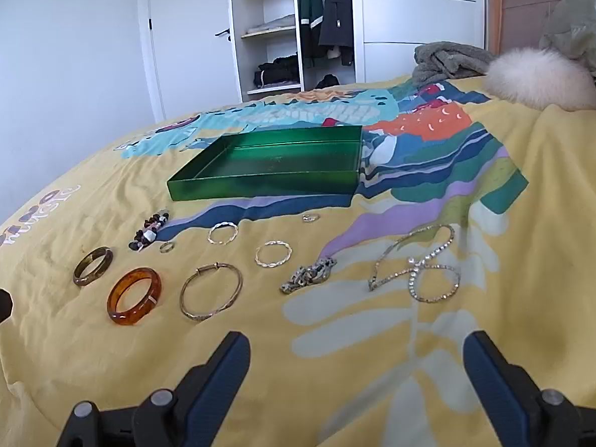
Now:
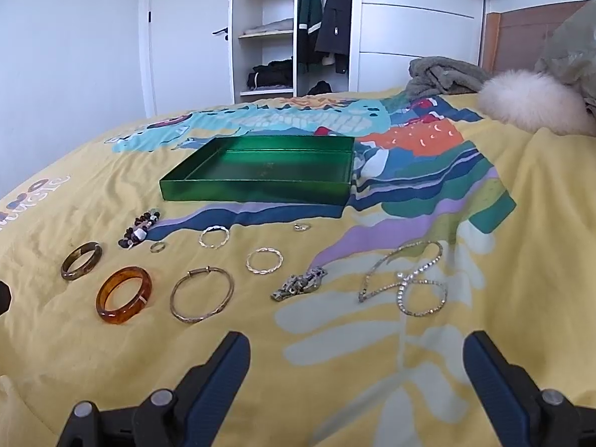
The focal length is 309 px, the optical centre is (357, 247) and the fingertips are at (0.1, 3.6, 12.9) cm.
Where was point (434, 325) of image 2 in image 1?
[446, 310]
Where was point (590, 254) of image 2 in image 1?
out of view
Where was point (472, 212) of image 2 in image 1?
[483, 193]
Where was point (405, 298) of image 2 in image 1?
[416, 284]
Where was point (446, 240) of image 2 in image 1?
[458, 222]
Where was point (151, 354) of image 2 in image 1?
[160, 353]
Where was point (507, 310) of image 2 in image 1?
[523, 292]
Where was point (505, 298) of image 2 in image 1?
[521, 279]
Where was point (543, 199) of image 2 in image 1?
[555, 176]
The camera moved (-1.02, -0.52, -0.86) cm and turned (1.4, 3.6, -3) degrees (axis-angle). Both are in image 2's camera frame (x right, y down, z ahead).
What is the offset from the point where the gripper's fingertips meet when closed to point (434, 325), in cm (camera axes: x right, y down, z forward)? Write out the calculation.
Match in image 1: (446, 310)
Lens distortion: too large to triangulate
Depth by eye ≈ 23.5 cm
Right of the camera ≈ 6.1 cm
Down from the camera ≈ 6.2 cm
From the fingertips = (right, down, depth) - fingertips = (6.1, 6.2, 23.5) - (0.1, 3.6, 12.9) = (6.0, 2.6, 10.6) cm
Between the fingers? no
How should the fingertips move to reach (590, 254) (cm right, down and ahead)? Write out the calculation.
Match in image 1: out of view, so can't triangulate
Depth by eye ≈ 18.8 cm
Right of the camera ≈ 18.0 cm
Down from the camera ≈ 0.5 cm
From the fingertips = (right, down, depth) - fingertips = (18.0, 0.5, 18.8) - (0.1, 3.6, 12.9) = (17.9, -3.1, 5.9) cm
Between the fingers? no
